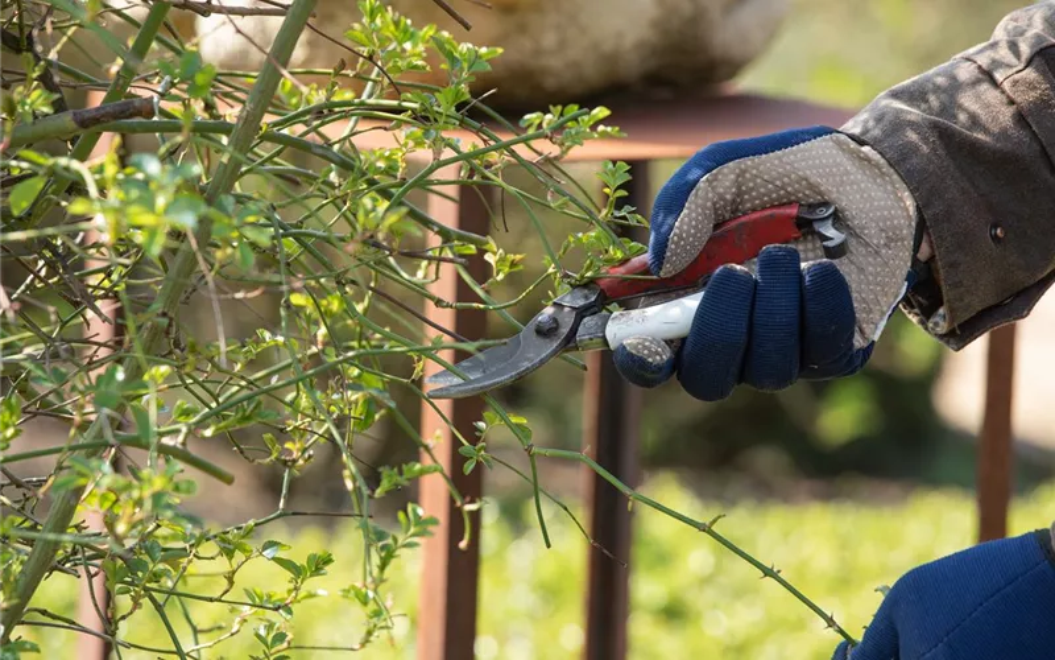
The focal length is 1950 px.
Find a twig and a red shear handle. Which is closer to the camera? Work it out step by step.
Twig: at (695, 526), depth ≈ 81.2 cm
Red shear handle: at (714, 251), depth ≈ 92.3 cm
Compare the depths: 81.2 < 92.3
Closer to the camera: twig
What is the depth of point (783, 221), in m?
0.93
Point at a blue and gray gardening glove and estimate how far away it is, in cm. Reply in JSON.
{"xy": [782, 280], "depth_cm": 88.2}
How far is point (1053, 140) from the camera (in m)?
0.99
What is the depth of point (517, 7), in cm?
124.5
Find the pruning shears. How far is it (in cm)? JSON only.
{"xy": [646, 321], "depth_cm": 88.5}
